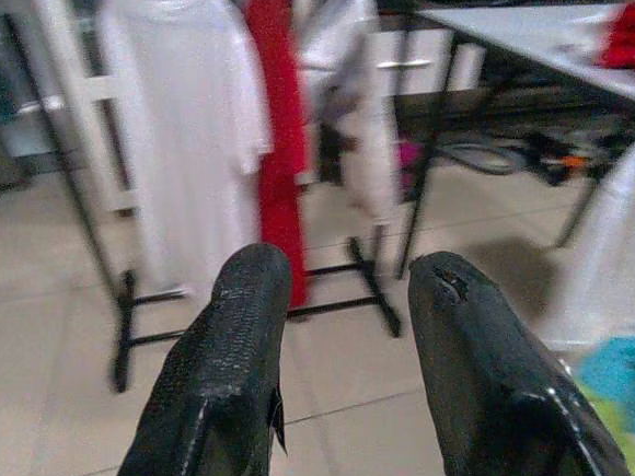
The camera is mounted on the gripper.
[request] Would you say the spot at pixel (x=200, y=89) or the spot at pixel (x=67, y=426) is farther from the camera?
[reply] the spot at pixel (x=67, y=426)
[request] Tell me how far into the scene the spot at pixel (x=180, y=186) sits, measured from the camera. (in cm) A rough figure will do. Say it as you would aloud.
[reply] eighty-nine centimetres
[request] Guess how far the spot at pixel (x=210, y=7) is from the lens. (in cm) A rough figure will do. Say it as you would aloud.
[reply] sixty-four centimetres
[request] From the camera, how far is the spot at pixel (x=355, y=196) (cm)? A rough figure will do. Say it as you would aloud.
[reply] eighty-six centimetres
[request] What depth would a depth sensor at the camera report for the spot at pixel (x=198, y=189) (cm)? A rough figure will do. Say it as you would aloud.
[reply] eighty-six centimetres
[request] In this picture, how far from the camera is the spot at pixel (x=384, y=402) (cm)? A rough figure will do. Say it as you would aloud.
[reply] ninety-four centimetres
